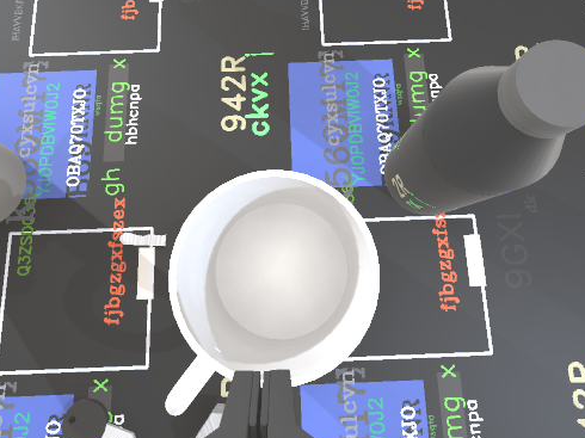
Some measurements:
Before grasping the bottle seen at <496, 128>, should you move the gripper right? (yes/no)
yes
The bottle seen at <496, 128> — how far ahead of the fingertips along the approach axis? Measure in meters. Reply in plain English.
For the fingertips to be even with the bottle seen at <496, 128>, the arm must advance 0.040 m.
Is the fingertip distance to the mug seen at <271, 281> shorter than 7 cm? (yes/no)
no
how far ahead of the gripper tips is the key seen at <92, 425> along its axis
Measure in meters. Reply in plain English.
The fingertips would draw even with the key seen at <92, 425> after a forward move of 0.084 m.
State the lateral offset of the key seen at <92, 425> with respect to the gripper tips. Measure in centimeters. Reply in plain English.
I need to move sideways to line up with the key seen at <92, 425>, and the move is 10.5 cm to the left.
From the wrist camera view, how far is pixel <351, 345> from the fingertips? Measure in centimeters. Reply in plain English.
Pixel <351, 345> lies roughly 4.7 cm from the fingertips.
